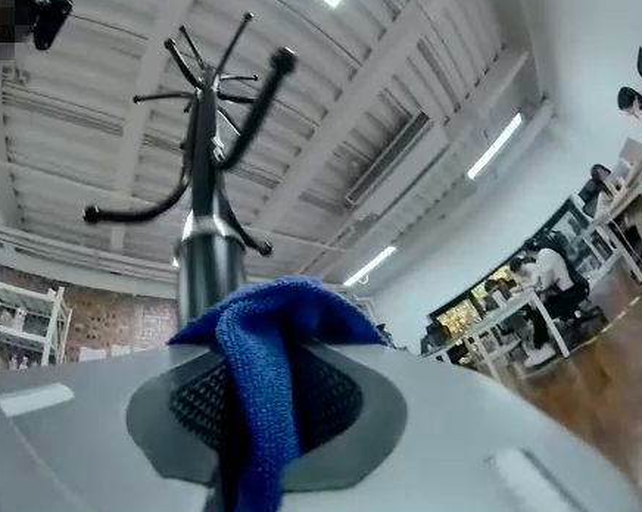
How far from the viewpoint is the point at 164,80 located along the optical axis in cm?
118.7

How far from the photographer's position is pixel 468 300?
4.344 metres

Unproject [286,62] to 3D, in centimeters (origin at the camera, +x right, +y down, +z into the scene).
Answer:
(-1.7, -12.4, 11.0)

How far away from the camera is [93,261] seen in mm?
1954

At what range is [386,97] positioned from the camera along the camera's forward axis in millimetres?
2148

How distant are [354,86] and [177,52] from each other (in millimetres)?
2122

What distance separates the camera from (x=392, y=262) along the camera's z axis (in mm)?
4852

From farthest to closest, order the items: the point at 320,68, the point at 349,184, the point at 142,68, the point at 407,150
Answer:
the point at 349,184 > the point at 407,150 > the point at 320,68 > the point at 142,68

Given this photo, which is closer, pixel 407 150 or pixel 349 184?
pixel 407 150

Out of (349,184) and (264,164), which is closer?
(264,164)

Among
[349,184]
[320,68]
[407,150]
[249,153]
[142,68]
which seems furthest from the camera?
[349,184]

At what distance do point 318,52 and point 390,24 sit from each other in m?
0.822

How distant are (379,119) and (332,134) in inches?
30.97

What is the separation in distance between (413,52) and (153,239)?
13.140 ft

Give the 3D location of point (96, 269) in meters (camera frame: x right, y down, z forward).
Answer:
(-3.040, 0.338, 2.148)

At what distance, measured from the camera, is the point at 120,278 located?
2370mm

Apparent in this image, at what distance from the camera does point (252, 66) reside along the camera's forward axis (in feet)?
4.646

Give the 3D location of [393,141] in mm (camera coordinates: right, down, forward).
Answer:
(936, -1345, 2493)

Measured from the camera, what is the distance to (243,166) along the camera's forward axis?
7.328ft

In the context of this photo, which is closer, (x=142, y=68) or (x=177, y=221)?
(x=142, y=68)

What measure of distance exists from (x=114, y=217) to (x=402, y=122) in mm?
3142

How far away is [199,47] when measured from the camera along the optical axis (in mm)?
1112

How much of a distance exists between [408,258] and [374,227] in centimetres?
158.1
